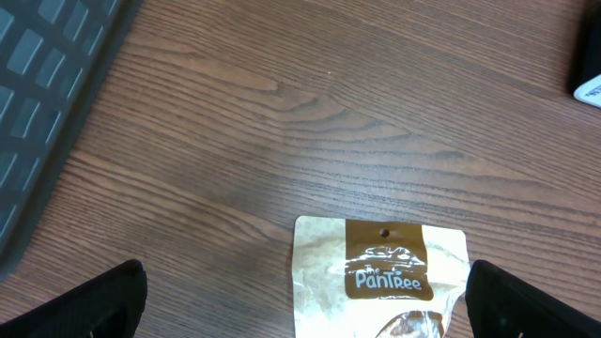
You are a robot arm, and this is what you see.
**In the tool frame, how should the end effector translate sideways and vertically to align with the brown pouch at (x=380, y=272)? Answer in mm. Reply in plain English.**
Move the gripper 65 mm right and 111 mm down.

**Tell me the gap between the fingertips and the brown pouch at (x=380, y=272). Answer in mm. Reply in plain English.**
About 171 mm from the brown pouch at (x=380, y=272).

